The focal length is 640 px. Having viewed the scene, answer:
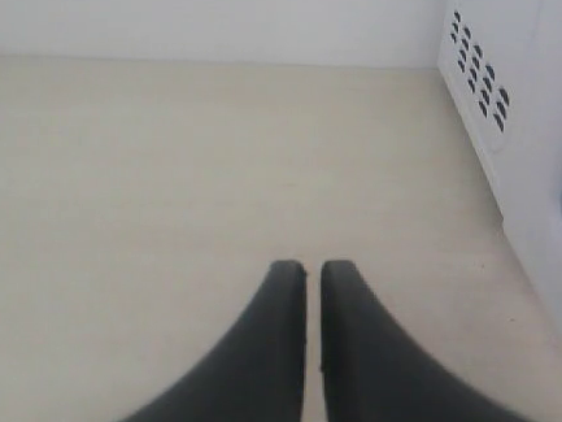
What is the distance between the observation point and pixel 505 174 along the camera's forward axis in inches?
15.88

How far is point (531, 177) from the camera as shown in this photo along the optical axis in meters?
0.360

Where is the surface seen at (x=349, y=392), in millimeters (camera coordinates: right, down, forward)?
(8, 20, 72)

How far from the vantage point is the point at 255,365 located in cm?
8.0

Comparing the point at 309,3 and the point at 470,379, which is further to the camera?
the point at 309,3

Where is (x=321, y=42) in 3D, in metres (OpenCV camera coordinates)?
(0.040, -0.169, 0.626)

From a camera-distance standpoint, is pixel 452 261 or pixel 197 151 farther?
pixel 197 151

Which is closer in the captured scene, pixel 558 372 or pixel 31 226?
pixel 558 372

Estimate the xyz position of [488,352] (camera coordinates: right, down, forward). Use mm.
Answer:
(112, 76, 346)

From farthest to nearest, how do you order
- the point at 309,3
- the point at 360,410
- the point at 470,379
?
the point at 309,3, the point at 470,379, the point at 360,410

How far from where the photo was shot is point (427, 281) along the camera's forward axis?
392 mm

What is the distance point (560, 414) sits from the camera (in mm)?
315

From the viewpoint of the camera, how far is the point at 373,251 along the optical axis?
0.415 m

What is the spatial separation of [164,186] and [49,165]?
0.093 metres

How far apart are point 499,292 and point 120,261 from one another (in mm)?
233

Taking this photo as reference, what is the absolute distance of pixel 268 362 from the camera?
0.263 feet

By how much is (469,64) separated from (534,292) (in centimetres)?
19.2

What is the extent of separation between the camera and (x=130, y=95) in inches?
23.41

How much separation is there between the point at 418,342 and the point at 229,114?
0.956ft

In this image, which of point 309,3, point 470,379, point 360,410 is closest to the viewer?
point 360,410

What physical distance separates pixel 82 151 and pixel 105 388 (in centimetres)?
23.7

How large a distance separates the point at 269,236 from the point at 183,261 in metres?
0.058

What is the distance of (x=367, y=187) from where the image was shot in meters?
0.474
